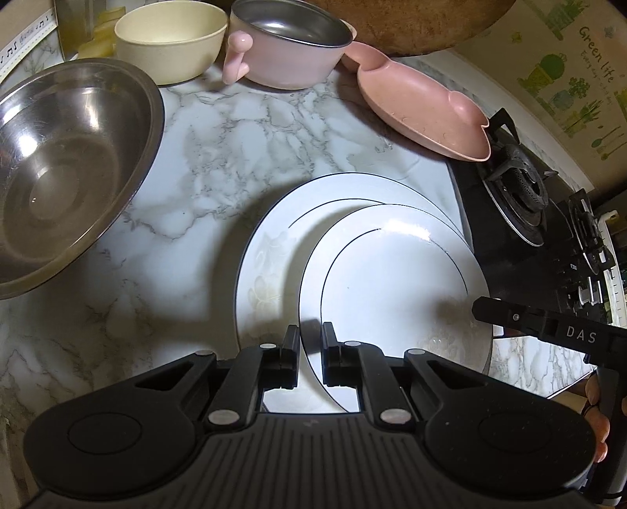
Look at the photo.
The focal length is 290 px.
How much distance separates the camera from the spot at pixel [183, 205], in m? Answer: 0.190 metres.
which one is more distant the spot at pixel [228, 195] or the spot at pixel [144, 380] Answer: The spot at pixel [228, 195].
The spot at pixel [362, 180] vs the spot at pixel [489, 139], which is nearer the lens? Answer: The spot at pixel [362, 180].
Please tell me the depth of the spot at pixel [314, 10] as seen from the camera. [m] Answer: 0.242 metres.
